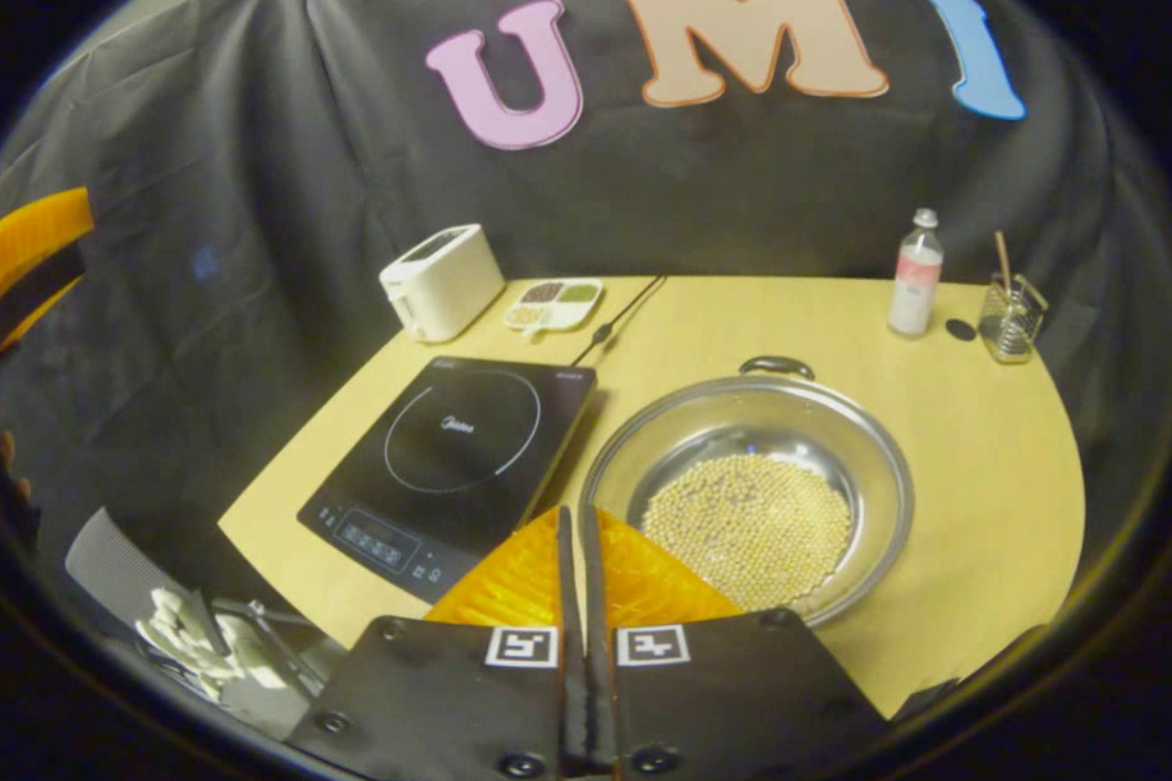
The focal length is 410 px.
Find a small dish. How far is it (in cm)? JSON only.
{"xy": [552, 306], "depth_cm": 70.0}
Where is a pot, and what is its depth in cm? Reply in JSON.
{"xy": [748, 488], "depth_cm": 33.8}
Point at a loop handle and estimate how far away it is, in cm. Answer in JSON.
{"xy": [776, 366], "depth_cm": 43.6}
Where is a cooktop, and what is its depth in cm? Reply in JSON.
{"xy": [454, 450], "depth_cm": 39.4}
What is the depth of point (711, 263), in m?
0.662
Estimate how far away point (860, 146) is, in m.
0.402
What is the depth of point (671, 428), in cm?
36.9
